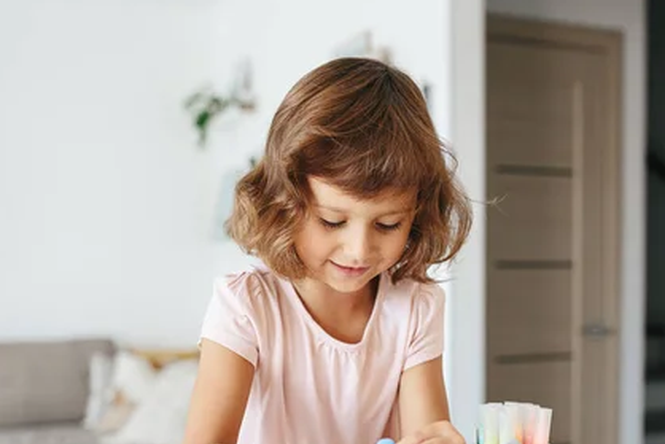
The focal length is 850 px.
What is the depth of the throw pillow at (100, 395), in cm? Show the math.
Opposite edges: (99, 351), (92, 429)
Physical size: about 37.0 cm
Size in pixels = sqrt((99 - 92)^2 + (429 - 351)^2) = 78 px
Depth = focal length * physical size / size in pixels = 850 * 37.0 / 78 = 403.2 cm
